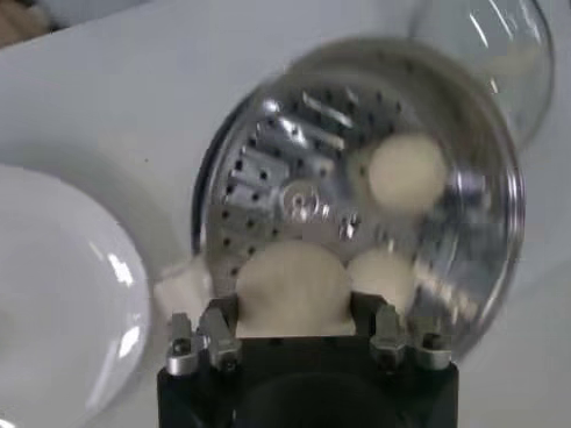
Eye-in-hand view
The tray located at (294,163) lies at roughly 35.7 centimetres from the camera.
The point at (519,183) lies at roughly 35.2 centimetres from the camera.
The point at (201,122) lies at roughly 47.0 centimetres from the camera.
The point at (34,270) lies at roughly 42.4 centimetres from the camera.
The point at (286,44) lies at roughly 49.2 centimetres from the camera.
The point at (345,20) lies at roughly 51.3 centimetres from the camera.
